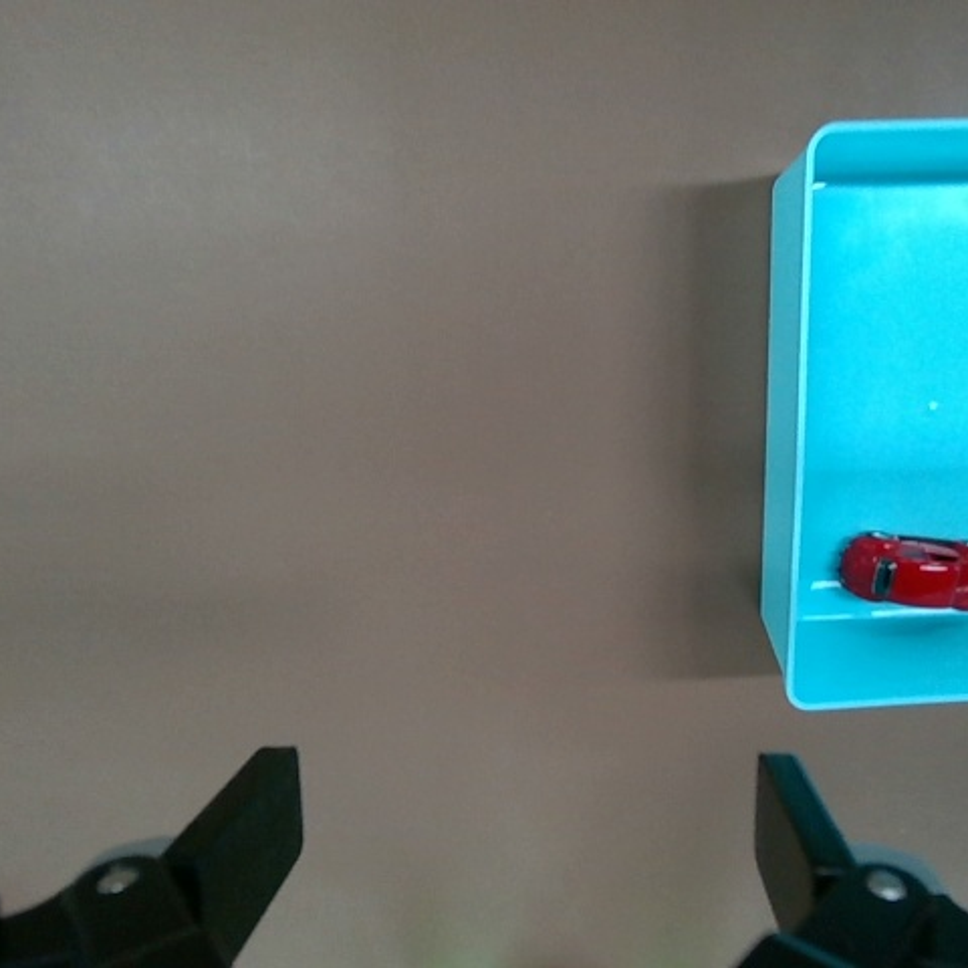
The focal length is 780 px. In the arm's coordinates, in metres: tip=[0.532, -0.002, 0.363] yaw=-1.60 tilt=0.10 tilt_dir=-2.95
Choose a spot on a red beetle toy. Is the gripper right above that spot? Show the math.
Red beetle toy: at (924, 573)
Going straight down, the gripper lands at: (551, 464)
Gap right in the image ≈ 0.233 m
Gap up in the image ≈ -0.065 m
Image right, in the arm's axes = (cos(yaw), sin(yaw)) = (cos(-1.60), sin(-1.60)) = (-0.029, -1.000)
Image up, in the arm's axes = (-sin(yaw), cos(yaw)) = (1.000, -0.029)
Move = gap right × image right + gap up × image up = 0.233 × (-0.029, -1.000) + (-0.065) × (1.000, -0.029) = (-0.072, -0.231) m
New position = tip + move = (0.532, -0.002) + (-0.072, -0.231) = (0.460, -0.233) m
Distance to move = √((-0.072)² + (-0.231)²) = 0.242 m
Lined up (within 0.02 m)? 0.242 ≥ 0.02, so no
